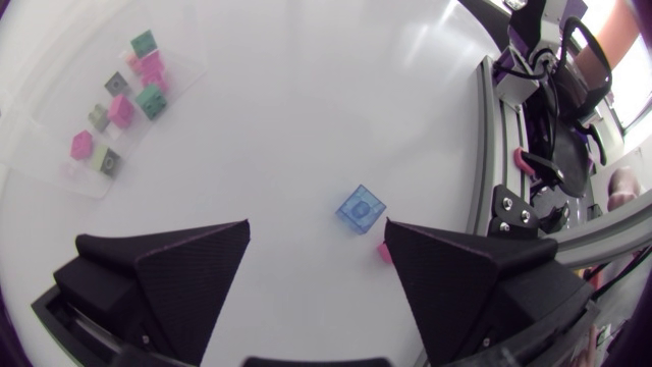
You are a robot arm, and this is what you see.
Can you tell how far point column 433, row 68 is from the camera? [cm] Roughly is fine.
~31 cm
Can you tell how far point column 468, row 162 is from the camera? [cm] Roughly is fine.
~25 cm
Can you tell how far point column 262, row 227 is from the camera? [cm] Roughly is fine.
~20 cm
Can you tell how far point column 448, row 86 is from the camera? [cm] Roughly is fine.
~30 cm
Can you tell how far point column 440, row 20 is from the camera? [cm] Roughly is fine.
~39 cm
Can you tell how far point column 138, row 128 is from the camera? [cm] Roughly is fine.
~23 cm
